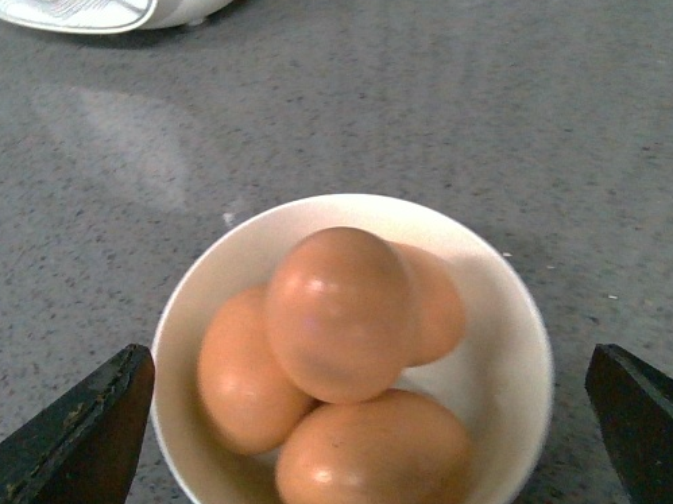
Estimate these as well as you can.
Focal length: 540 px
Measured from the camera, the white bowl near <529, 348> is 16 centimeters away.
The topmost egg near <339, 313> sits 13 centimeters from the camera.
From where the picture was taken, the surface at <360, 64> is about 31 centimeters away.
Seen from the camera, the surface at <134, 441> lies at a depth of 9 centimeters.
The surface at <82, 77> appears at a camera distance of 32 centimeters.
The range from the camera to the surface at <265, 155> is 27 centimeters.
